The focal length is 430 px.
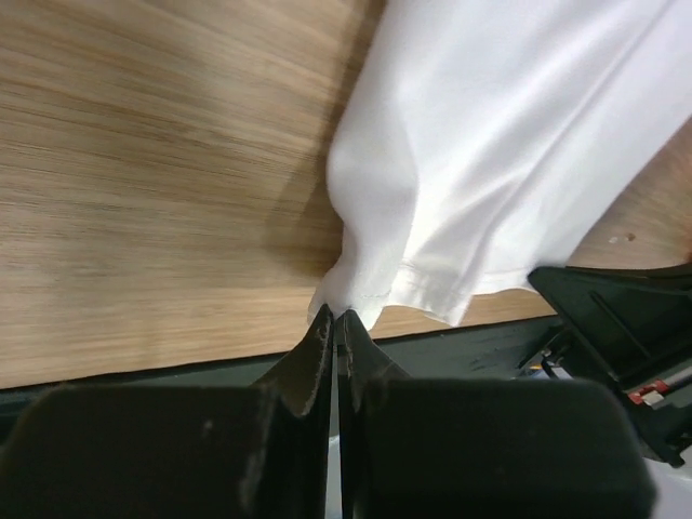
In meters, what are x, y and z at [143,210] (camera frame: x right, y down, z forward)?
(-0.053, -0.013, 0.109)

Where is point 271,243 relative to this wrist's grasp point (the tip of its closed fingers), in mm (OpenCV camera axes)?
(-22, -24, -6)

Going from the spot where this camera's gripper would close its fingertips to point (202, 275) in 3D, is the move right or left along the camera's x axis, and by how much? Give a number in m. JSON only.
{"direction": "left", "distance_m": 0.043}

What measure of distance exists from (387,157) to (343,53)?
3.6 cm

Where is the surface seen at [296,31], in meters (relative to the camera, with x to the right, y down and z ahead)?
(-0.012, -0.053, 0.097)

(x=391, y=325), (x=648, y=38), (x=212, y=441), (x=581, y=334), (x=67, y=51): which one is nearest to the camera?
(x=212, y=441)

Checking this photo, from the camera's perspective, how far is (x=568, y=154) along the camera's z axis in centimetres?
19.7

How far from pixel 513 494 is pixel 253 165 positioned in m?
0.105

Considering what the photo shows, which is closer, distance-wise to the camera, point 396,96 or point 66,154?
point 66,154

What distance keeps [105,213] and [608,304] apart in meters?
0.269

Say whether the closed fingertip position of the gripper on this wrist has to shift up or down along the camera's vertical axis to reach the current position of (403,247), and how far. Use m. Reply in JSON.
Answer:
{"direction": "up", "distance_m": 0.024}

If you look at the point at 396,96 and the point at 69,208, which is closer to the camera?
the point at 69,208

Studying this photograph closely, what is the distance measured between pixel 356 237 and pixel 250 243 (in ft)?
0.120

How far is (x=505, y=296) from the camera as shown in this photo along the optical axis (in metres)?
0.302

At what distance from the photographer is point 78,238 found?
0.106 m

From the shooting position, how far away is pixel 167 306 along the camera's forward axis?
0.454ft

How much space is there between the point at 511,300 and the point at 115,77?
29.6 centimetres

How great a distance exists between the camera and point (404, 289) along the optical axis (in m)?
0.202

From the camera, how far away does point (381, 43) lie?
0.356 ft

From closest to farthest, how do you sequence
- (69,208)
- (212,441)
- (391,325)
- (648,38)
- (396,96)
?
(212,441), (69,208), (396,96), (648,38), (391,325)

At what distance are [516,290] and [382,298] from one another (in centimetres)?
16.8

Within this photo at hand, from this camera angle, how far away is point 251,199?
125 millimetres

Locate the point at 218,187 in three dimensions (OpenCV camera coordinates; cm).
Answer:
(-3.5, -2.0, 11.6)

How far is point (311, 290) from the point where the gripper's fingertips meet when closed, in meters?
0.029

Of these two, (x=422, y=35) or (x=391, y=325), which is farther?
(x=391, y=325)

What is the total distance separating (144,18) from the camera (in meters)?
0.080

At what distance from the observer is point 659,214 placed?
35.8 cm
